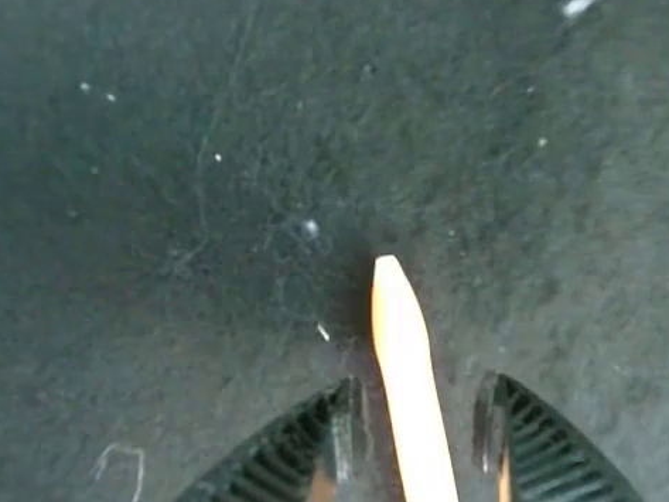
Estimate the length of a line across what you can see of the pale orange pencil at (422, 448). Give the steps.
Physical size: about 1.1 cm
Edges: (397, 454), (447, 444)
Apparent size = sqrt((447 - 397)^2 + (454 - 444)^2) = 51 px
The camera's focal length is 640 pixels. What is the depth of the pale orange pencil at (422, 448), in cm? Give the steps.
Distance = focal length * physical size / apparent size = 640 * 1.1 / 51 = 13.8 cm
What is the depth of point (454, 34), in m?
0.135
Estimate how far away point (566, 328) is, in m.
0.157
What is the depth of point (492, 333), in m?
0.151
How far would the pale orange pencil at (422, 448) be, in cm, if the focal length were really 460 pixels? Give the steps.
Distance = focal length * physical size / apparent size = 460 * 1.1 / 51 = 9.9 cm
